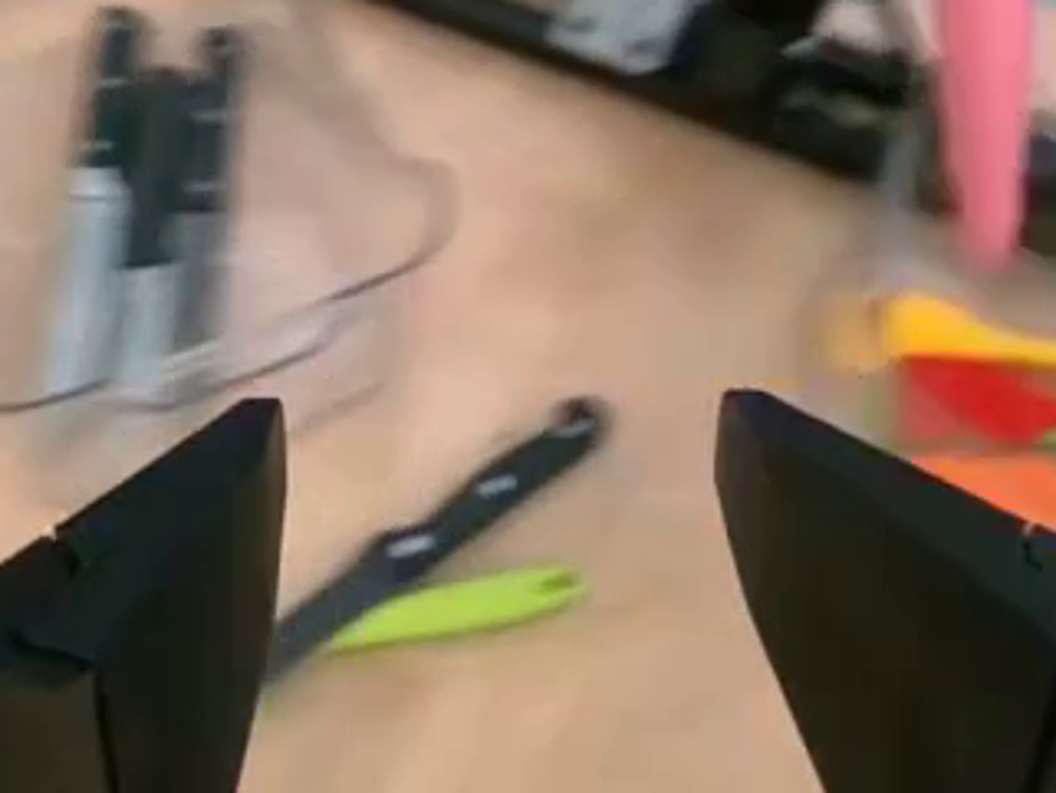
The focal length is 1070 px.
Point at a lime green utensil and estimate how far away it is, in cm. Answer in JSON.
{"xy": [475, 607], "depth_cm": 36.3}
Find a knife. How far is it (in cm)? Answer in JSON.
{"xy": [409, 547], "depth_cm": 36.6}
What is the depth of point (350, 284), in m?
0.446
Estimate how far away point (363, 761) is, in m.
0.342
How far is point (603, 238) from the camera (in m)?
0.468
